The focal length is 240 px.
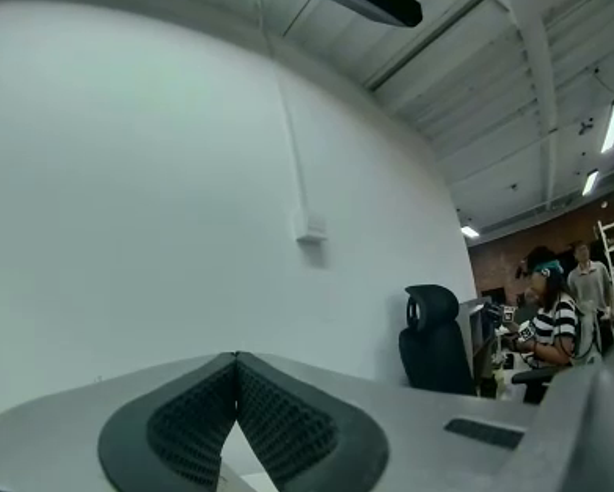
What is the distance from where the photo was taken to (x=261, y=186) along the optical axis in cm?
65.6

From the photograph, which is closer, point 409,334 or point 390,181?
point 409,334

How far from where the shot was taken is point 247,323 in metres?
0.514

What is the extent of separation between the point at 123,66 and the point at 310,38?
4.020 ft

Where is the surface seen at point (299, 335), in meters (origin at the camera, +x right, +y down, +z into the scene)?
(-0.014, 0.233, 0.606)

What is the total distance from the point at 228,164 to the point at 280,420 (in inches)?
24.89

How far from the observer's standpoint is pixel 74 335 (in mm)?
268

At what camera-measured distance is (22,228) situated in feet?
0.761

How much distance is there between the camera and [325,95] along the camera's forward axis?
45.01 inches

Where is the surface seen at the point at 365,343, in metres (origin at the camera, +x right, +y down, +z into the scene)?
(0.201, 0.318, 0.781)

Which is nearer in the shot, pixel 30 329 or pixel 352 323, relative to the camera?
pixel 30 329

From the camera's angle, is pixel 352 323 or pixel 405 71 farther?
pixel 405 71

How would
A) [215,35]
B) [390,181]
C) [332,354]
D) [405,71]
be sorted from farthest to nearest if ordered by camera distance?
[405,71] > [390,181] > [215,35] > [332,354]

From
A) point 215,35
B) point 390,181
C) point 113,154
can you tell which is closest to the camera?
point 113,154

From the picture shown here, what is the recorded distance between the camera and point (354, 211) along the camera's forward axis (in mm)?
938

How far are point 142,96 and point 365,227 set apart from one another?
2.902ft

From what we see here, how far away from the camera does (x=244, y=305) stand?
1.710ft

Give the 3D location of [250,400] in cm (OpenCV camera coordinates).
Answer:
(-2.0, 6.5, 8.8)

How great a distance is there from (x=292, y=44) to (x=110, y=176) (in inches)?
53.27

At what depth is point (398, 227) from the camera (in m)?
1.172

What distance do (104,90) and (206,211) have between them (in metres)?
0.446

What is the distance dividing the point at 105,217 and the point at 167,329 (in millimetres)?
262

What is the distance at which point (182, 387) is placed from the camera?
6.6 centimetres
